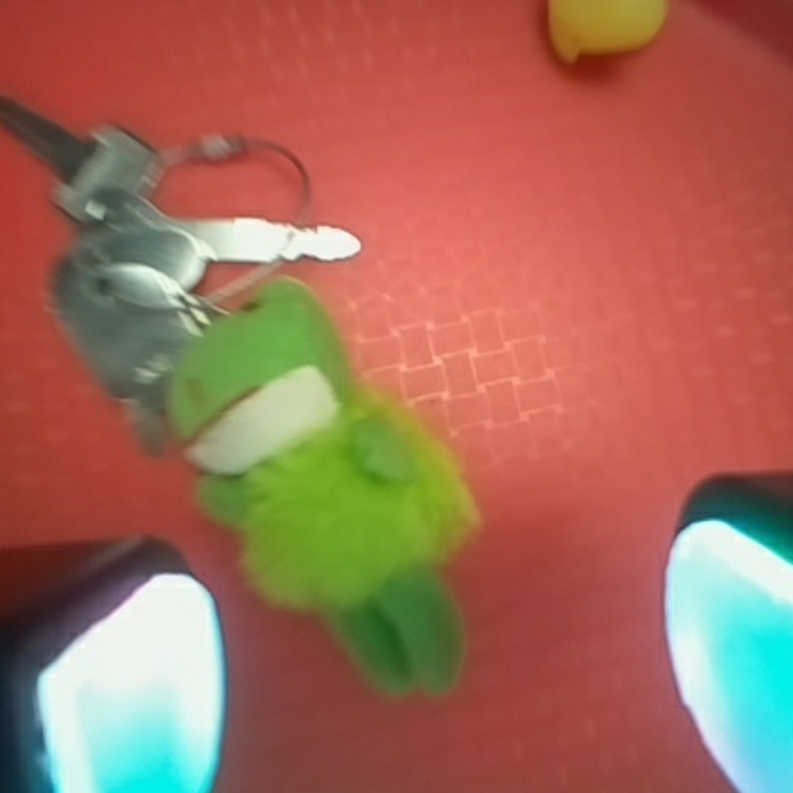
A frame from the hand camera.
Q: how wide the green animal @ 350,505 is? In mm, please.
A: Somewhere near 41 mm.
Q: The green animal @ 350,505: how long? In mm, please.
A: Around 71 mm, longest side.
